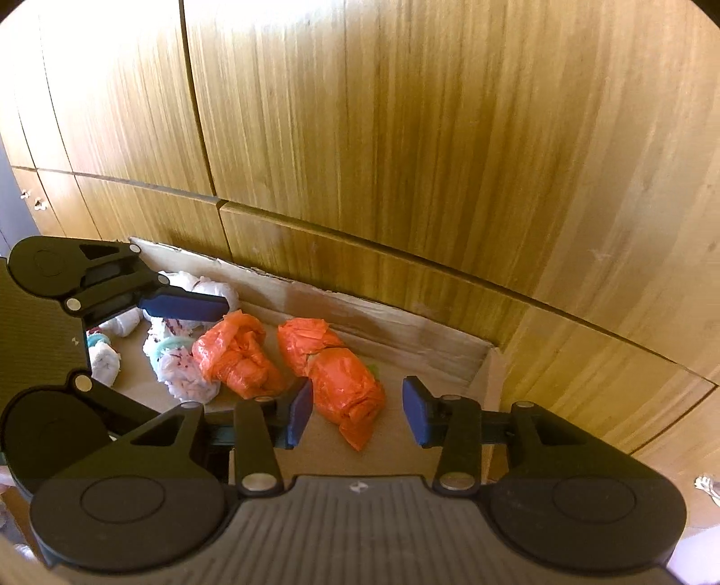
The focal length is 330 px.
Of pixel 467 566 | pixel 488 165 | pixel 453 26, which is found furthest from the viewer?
pixel 488 165

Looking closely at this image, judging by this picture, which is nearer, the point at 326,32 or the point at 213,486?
the point at 213,486

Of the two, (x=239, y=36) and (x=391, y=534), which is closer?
(x=391, y=534)

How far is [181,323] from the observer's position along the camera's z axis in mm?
192

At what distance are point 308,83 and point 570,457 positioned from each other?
0.544ft

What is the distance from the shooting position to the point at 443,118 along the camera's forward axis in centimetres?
11.7

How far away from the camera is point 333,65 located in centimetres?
11.6

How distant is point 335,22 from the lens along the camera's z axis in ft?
0.33

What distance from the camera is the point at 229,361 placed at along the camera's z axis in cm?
17.4

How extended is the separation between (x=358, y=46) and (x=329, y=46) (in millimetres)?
13

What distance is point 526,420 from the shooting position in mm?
77

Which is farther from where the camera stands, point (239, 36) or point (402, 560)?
point (239, 36)

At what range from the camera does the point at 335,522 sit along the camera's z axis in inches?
1.84

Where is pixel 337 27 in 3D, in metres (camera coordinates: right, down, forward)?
(-0.009, -0.115, 0.102)

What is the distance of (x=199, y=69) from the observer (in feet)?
0.44

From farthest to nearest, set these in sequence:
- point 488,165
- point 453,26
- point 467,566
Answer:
point 488,165, point 453,26, point 467,566

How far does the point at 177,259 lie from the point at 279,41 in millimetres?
178

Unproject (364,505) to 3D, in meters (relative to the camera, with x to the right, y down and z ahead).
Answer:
(0.001, 0.034, 0.051)

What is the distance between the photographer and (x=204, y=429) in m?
0.08

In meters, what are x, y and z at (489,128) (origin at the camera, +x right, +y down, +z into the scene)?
(0.051, -0.071, 0.112)

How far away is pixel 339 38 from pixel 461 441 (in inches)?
5.88

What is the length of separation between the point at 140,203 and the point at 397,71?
266mm

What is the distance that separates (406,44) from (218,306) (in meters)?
0.18
